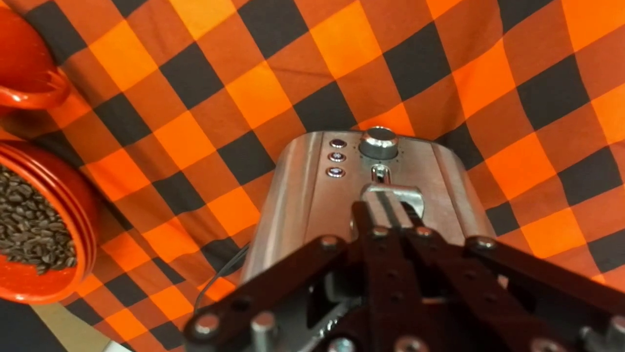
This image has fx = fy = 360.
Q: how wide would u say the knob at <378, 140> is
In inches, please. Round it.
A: 1 inch
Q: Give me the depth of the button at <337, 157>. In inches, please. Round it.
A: 10 inches
